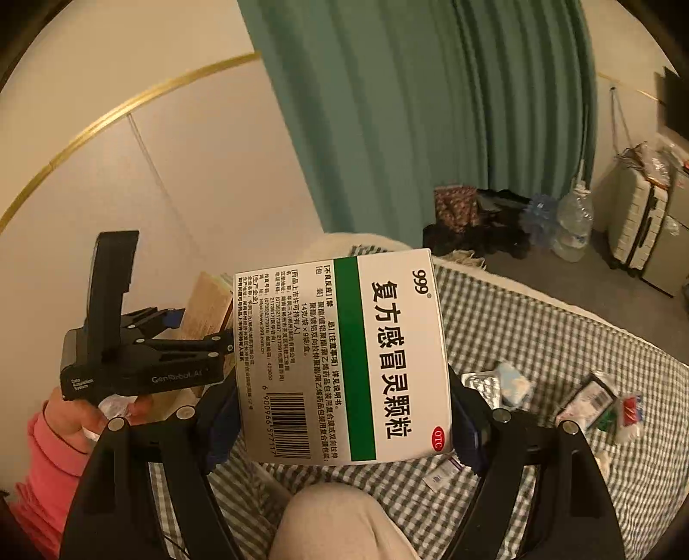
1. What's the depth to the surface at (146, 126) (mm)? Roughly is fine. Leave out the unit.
312
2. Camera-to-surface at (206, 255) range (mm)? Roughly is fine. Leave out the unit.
524
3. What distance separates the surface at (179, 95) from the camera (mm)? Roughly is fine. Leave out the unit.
329
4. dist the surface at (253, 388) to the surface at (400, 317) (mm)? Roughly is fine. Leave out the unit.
61
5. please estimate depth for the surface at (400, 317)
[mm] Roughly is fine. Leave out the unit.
92
